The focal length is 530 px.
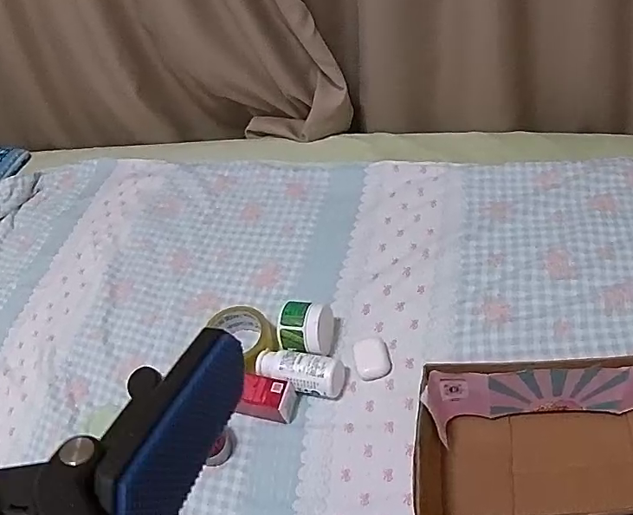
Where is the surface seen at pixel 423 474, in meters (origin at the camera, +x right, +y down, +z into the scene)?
(0.083, 0.194, 0.436)

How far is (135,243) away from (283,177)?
290 millimetres

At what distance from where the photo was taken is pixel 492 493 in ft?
1.563

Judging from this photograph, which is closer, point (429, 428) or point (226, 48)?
point (429, 428)

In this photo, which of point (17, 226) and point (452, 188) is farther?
point (17, 226)

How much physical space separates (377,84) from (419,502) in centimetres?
76.1

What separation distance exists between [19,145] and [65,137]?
0.217 metres

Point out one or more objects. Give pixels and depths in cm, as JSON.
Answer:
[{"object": "empty pink cardboard box", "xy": [571, 459], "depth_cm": 47.4}]

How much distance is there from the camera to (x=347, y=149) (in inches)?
37.69

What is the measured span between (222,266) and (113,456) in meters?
0.739

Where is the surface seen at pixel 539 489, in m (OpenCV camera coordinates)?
(0.205, 0.241, 0.465)

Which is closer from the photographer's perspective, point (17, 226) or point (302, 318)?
point (302, 318)

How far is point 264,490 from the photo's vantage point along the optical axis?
0.547 metres

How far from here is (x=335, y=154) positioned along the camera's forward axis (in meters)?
0.954

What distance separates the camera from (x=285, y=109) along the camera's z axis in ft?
3.389

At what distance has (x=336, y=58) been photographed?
0.949 m

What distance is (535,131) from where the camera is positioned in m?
0.956

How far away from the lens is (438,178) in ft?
2.744
